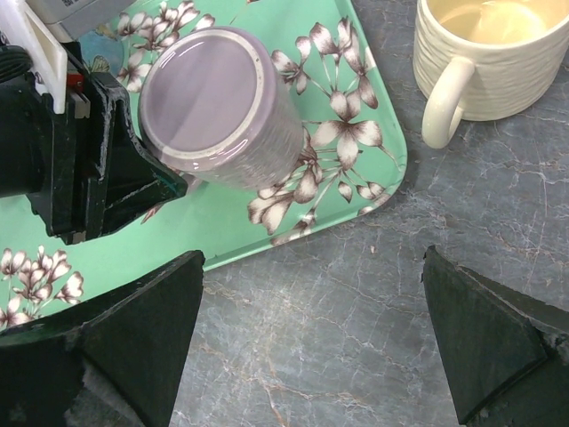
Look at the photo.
the green floral tray at (208, 227) depth estimate ... 13.0 inches.
range the surface at (371, 269) to the surface at (68, 214) ... 7.8 inches.
nearer the camera, the surface at (332, 337) or the surface at (240, 202) ... The surface at (332, 337).
